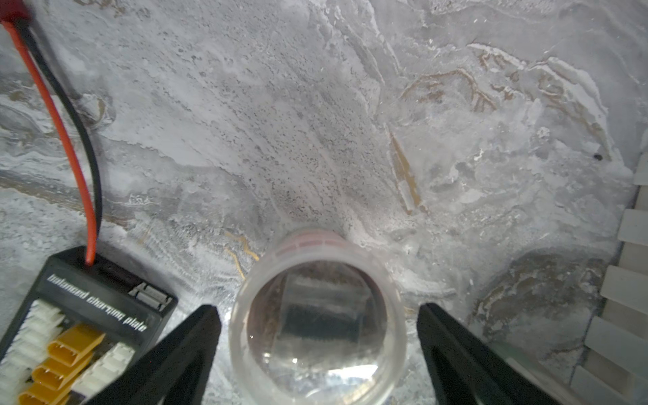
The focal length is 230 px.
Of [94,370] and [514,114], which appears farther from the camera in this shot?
[514,114]

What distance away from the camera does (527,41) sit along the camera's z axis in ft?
0.486

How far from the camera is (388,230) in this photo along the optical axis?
0.489ft

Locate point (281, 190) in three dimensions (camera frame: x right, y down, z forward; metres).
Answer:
(-0.024, 0.000, 0.142)

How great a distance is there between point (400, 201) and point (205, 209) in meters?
0.123

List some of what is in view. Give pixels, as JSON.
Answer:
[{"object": "clear seed container", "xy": [317, 316]}]

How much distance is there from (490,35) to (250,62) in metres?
0.154

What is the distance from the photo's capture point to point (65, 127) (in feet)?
0.427

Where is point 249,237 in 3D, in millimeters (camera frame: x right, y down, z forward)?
(-44, 28, 142)

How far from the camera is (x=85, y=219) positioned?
0.445ft

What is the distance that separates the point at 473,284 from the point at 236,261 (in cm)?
16.1

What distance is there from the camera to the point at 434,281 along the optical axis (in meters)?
0.154

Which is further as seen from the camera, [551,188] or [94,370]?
[551,188]

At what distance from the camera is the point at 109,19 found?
0.129 metres

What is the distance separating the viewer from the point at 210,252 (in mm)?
141

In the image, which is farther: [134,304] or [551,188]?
[551,188]

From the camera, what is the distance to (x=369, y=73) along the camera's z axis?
0.142m

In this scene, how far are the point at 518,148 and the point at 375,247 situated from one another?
0.377 ft
